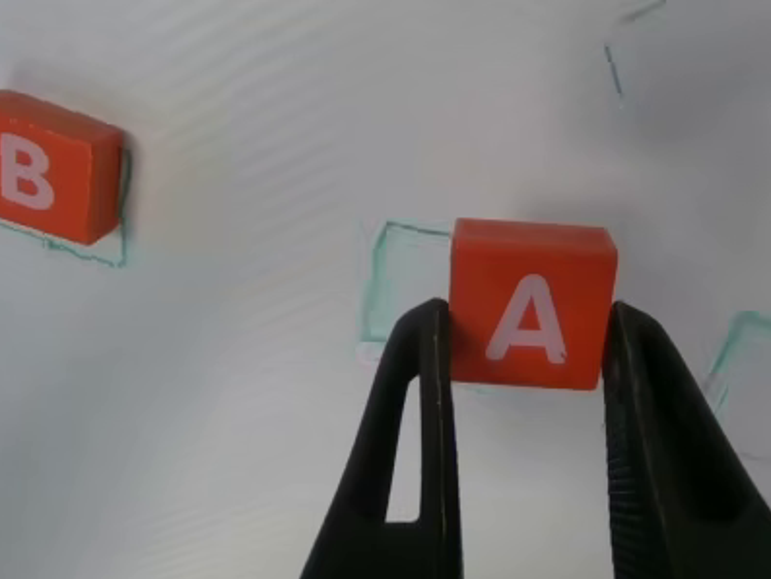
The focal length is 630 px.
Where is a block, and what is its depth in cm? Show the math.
Pixel: (533, 271)
Edge pixels: (450, 299), (609, 309)
Span in the image = √((609 − 450)² + (309 − 299)²) = 159 px
Real span ≈ 3.0 cm
Depth = focal length × real span ÷ span in the image = 630 × 3.0 ÷ 159 = 11.9 cm
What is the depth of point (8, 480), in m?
0.230
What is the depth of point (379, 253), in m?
0.179
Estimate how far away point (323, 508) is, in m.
0.231
